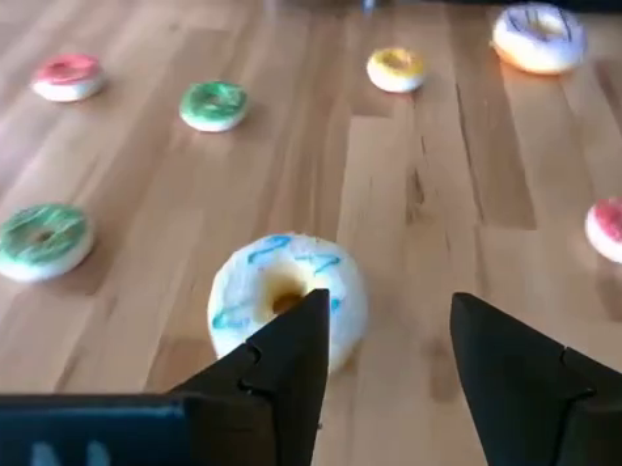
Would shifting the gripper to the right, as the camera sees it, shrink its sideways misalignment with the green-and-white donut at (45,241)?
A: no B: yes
A

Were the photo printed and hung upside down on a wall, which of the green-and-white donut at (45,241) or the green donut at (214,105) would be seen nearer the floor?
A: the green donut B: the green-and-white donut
A

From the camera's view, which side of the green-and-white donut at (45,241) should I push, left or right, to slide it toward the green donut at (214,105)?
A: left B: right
A

